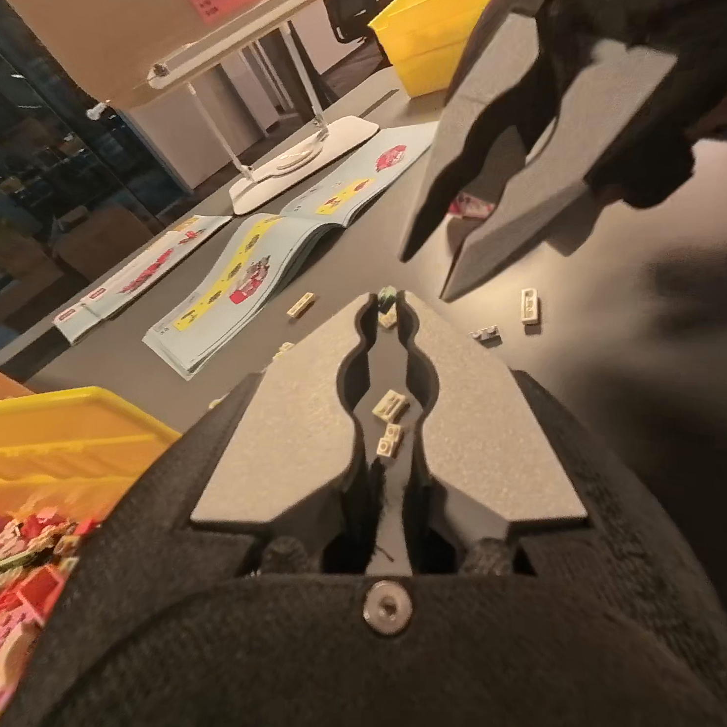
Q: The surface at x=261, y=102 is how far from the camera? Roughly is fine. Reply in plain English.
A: The surface at x=261, y=102 sits about 150 inches away.
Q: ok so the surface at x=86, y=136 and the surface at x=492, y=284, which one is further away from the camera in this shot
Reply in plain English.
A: It would be the surface at x=86, y=136.
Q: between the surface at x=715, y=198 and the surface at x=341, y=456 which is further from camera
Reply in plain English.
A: I'd go with the surface at x=715, y=198.
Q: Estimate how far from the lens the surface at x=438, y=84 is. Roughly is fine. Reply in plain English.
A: That's 20 inches.
